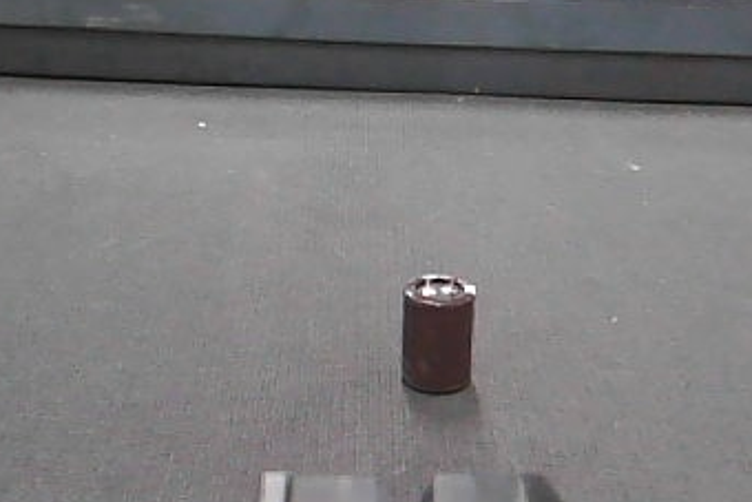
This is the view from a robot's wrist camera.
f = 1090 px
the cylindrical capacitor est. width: 1.1 inches
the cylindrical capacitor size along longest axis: 1.9 inches
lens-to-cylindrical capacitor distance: 17.4 inches
